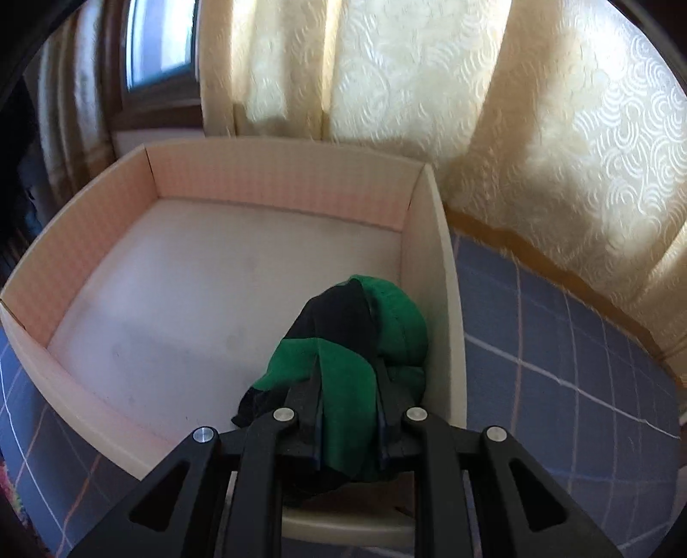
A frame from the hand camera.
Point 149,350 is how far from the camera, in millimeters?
Around 166 millimeters.
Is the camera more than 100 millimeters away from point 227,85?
Yes.
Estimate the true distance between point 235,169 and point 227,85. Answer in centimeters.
Around 19.6 centimeters.
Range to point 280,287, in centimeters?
Around 22.2 centimeters.
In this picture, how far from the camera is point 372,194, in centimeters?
Around 25.5 centimeters.
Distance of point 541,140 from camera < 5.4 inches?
No.
